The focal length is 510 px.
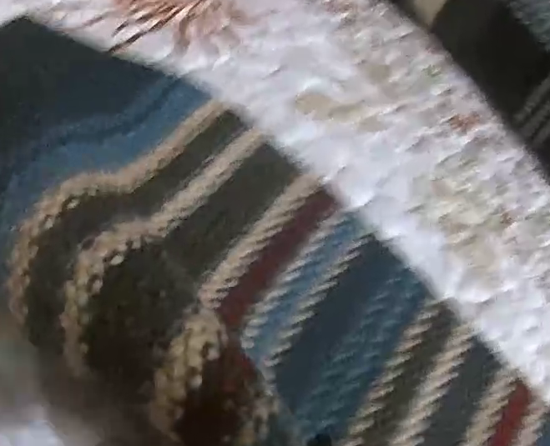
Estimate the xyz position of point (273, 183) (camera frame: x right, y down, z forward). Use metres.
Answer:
(-0.001, -0.014, 0.177)

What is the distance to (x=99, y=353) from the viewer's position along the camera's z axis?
9.8 cm

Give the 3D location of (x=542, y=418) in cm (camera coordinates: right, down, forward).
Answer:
(11.2, 7.6, 17.9)

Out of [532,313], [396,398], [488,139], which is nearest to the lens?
[396,398]

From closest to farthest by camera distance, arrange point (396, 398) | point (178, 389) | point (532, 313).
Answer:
point (178, 389) → point (396, 398) → point (532, 313)

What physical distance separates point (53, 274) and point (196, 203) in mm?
65

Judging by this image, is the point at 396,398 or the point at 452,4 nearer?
the point at 396,398

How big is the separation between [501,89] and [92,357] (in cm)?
27.1

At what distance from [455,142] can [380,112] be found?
4.6 centimetres

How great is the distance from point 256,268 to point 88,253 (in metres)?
0.066

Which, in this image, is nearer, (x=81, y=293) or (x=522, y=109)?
(x=81, y=293)

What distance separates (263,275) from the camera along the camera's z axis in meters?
0.158

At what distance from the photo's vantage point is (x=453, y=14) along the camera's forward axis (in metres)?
0.282

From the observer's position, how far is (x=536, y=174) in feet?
0.888

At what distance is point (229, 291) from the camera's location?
150mm

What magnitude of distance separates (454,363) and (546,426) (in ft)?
0.185

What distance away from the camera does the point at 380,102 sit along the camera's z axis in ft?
0.777

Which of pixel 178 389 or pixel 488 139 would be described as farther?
pixel 488 139

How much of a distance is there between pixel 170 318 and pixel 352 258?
91 mm

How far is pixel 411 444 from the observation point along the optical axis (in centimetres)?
15.1

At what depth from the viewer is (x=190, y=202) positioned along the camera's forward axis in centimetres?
15.9

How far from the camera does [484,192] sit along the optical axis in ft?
0.785

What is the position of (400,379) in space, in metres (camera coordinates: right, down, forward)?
(0.042, 0.051, 0.161)
